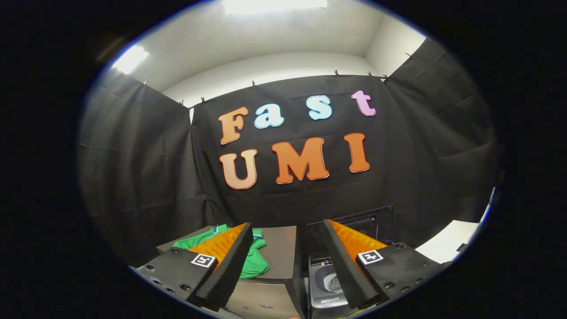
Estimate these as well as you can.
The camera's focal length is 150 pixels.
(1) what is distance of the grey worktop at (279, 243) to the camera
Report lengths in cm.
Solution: 37.3
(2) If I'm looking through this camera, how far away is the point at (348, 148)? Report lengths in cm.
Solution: 102.4
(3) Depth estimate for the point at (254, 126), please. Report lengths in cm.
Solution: 115.8
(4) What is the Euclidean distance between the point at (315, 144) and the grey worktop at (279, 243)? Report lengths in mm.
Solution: 854
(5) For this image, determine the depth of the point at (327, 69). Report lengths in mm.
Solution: 1248
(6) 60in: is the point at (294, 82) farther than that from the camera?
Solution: no
